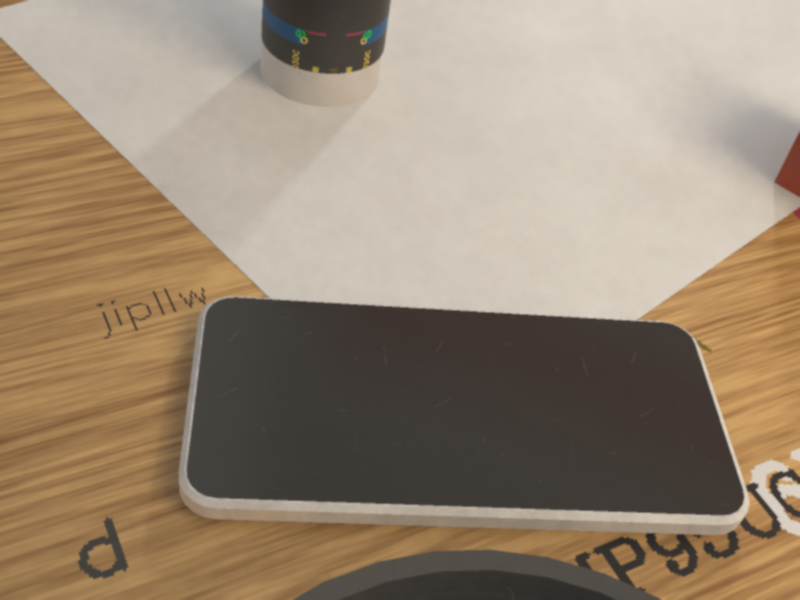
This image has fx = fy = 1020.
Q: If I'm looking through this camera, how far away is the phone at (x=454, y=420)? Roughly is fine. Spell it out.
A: Twenty-eight centimetres
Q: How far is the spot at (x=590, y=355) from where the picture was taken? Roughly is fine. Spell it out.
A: Thirty-one centimetres
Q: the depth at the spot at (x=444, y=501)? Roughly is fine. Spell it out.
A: Twenty-six centimetres
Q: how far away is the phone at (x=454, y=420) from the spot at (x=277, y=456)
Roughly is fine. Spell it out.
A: Five centimetres
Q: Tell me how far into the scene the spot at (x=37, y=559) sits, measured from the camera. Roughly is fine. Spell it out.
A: Twenty-five centimetres
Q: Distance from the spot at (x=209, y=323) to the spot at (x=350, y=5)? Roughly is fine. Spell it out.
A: Fourteen centimetres
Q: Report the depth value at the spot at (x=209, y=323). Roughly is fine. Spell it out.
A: Thirty centimetres
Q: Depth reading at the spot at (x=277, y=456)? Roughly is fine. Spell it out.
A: Twenty-seven centimetres
